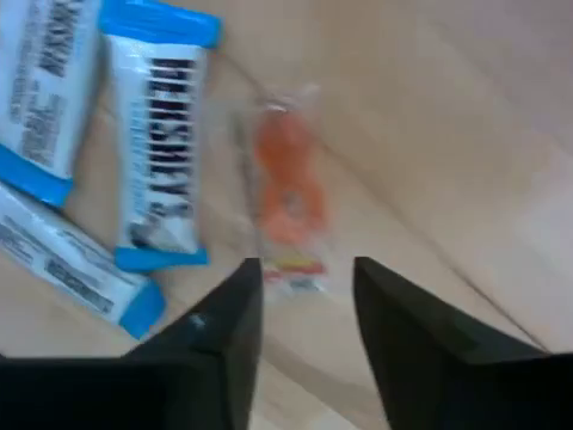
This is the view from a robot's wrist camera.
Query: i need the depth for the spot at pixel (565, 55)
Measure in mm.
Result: about 108mm
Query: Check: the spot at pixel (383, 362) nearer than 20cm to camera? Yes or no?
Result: yes
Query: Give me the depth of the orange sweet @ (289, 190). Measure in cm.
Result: about 13.4cm
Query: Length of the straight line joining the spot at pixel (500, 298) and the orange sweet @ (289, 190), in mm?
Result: about 85mm
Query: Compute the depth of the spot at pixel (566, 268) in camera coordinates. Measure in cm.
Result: about 13.2cm
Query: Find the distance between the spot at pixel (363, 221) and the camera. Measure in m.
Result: about 0.136m
